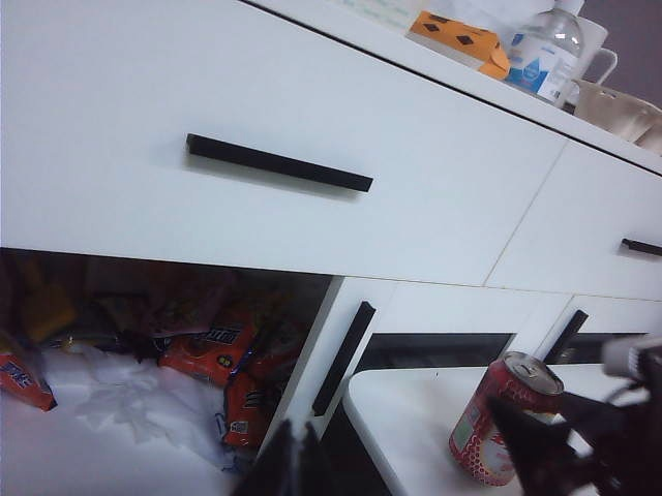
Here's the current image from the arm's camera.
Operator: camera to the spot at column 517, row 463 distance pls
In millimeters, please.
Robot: roughly 367mm
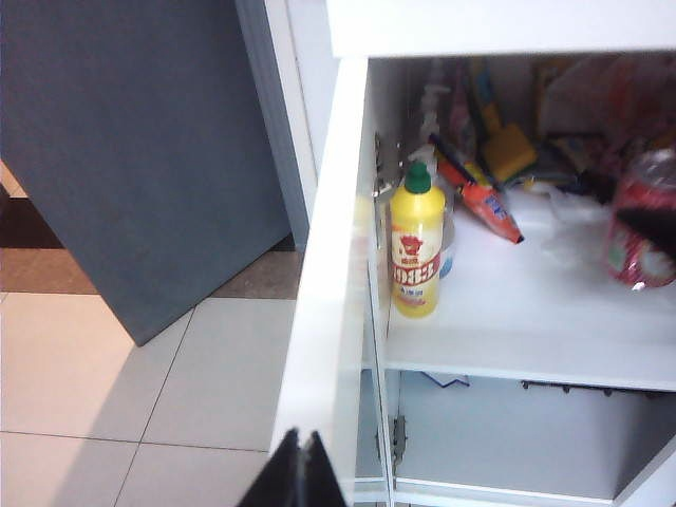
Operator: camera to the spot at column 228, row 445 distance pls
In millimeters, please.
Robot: roughly 1139mm
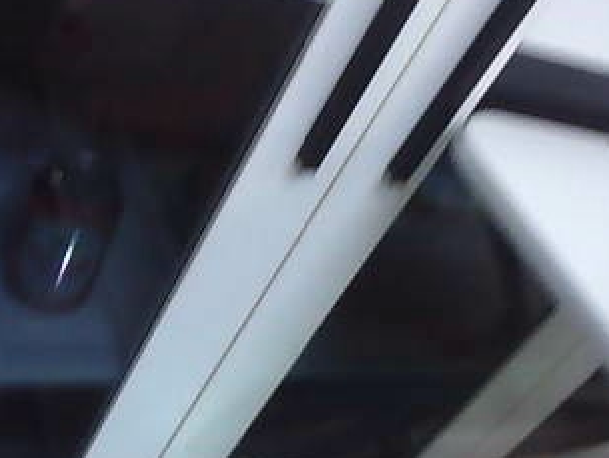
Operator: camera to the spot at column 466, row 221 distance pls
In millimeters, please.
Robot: roughly 666mm
